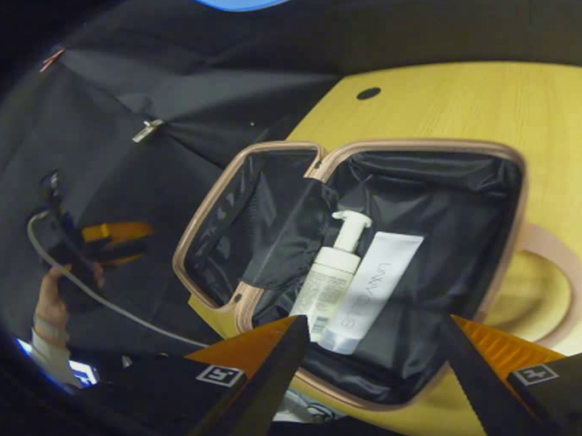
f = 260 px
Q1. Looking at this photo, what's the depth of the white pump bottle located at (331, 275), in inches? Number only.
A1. 10.8

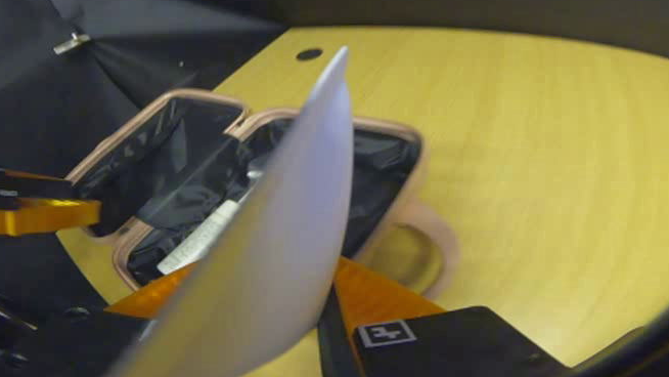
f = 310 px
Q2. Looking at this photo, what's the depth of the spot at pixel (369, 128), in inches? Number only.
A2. 11.8

